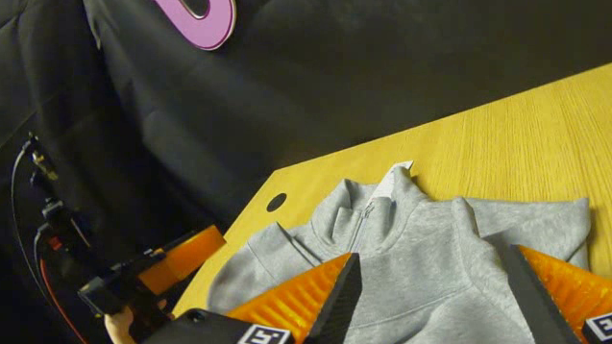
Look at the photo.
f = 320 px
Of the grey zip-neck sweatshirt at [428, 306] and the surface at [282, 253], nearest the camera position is the grey zip-neck sweatshirt at [428, 306].
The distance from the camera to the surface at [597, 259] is 0.149 meters.
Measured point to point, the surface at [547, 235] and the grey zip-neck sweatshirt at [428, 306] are 0.119 meters apart.
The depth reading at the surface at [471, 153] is 0.364 meters.
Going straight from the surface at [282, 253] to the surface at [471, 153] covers 0.308 meters.
